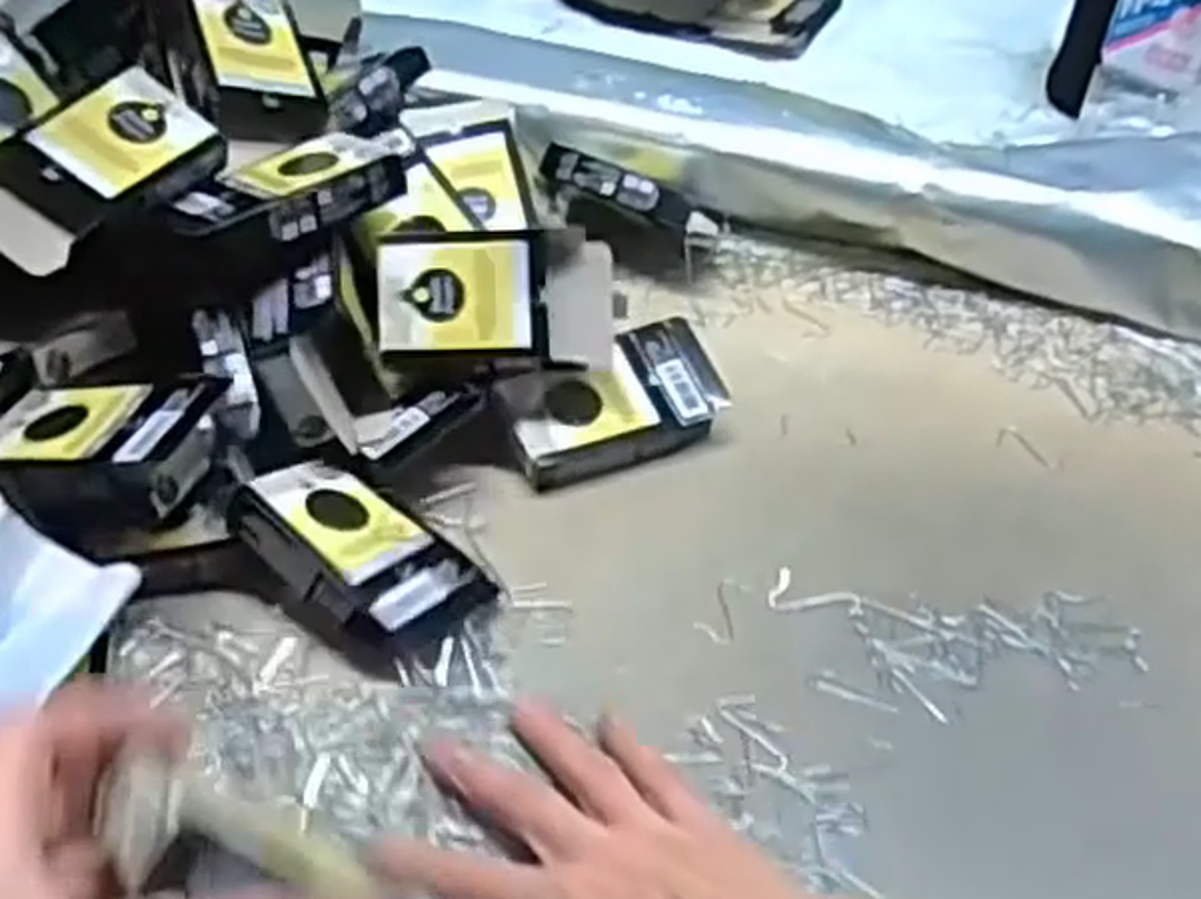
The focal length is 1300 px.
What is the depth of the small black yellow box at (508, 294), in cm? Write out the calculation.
Endpoints: (373, 305), (614, 300)
Actual size: about 10.3 cm
Size in pixels = sqrt((614 - 373)^2 + (305 - 300)^2) = 241 px
Distance = focal length * actual size / size in pixels = 1300 * 10.3 / 241 = 55.6 cm
